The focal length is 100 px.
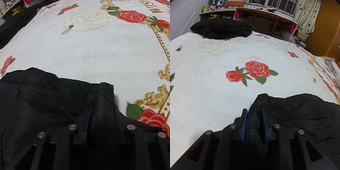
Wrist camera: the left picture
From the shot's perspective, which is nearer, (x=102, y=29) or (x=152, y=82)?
(x=152, y=82)

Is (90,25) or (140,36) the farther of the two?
(90,25)

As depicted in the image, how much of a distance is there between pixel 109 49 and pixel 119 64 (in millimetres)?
44

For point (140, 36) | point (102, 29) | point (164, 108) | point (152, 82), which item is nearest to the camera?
point (164, 108)

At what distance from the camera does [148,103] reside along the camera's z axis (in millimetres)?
131

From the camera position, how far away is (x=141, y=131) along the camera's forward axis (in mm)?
65

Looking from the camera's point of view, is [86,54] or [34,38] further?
[34,38]

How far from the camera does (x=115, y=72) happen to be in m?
0.171

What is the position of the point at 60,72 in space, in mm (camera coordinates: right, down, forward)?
(-52, -26, 210)

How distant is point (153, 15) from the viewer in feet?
0.720

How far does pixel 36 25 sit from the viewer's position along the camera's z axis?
1.423 feet

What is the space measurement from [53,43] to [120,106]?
250 mm

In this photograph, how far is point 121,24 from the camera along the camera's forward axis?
0.229 meters

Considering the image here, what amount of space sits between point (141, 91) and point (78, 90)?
10.0 centimetres

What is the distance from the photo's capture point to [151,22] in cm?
20.5

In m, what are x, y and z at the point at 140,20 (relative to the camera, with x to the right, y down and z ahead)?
(0.154, -0.189, 0.219)

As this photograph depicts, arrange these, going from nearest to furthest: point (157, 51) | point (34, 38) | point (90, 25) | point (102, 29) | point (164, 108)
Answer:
point (164, 108)
point (157, 51)
point (102, 29)
point (90, 25)
point (34, 38)

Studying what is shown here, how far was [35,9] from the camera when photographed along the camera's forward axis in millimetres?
627

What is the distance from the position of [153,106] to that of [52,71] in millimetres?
207

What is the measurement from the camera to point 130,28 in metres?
0.212

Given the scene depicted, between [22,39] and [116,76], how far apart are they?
1.638 feet

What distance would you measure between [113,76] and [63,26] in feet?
0.886

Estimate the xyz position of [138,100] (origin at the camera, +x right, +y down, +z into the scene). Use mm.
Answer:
(79, 25, 138)
